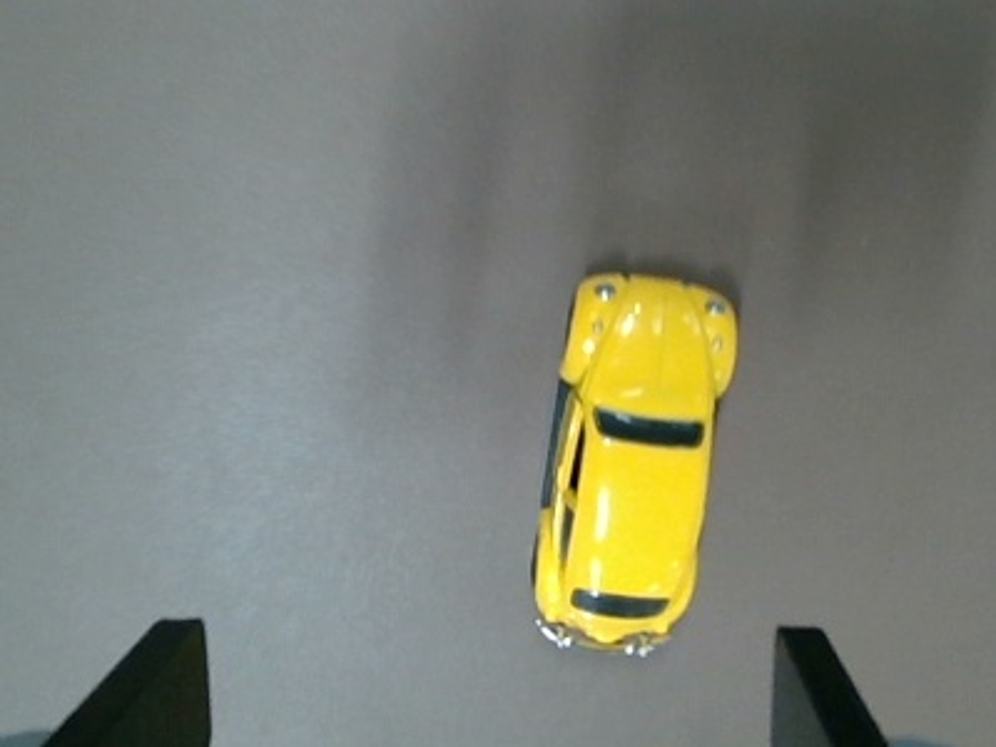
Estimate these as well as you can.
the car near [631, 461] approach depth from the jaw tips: 0.09m
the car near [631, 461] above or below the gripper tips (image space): above
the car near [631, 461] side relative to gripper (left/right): right
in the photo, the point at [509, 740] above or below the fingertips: below
